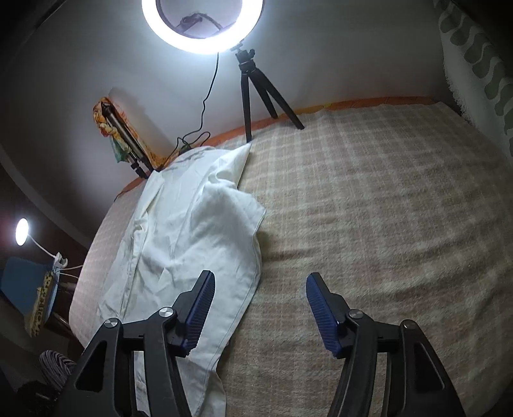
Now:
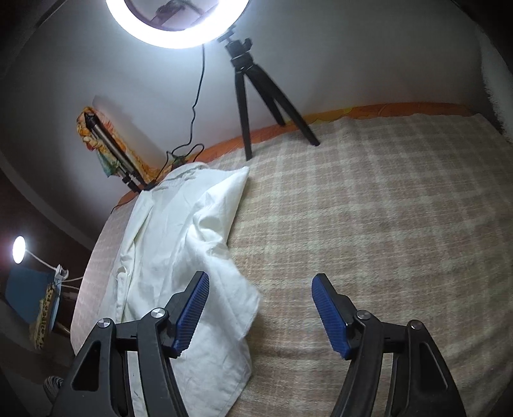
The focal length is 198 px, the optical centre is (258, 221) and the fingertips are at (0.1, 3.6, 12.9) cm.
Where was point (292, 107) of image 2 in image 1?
[284, 101]
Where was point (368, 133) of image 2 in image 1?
[341, 119]
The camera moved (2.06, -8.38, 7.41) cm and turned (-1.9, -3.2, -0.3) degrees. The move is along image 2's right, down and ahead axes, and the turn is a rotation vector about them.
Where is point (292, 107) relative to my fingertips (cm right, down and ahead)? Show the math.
Match in image 1: (284, 101)
Lens distortion: too large to triangulate
Depth by eye: about 25.4 cm
Right of the camera: about 5.0 cm
Down from the camera: about -16.8 cm
From the fingertips = (right, down, depth) - fingertips = (5.0, -16.8, 25.4) - (0.1, 3.6, 12.9) = (4.9, -20.4, 12.5) cm
Between the fingers? no
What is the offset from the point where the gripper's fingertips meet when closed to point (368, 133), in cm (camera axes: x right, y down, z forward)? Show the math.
Match in image 1: (341, 119)
Lens distortion: too large to triangulate
Depth by eye: about 24.7 cm
Right of the camera: about 16.7 cm
Down from the camera: about -13.5 cm
From the fingertips = (right, down, depth) - fingertips = (16.7, -13.5, 24.7) - (0.1, 3.6, 12.9) = (16.6, -17.1, 11.8) cm
Between the fingers? no
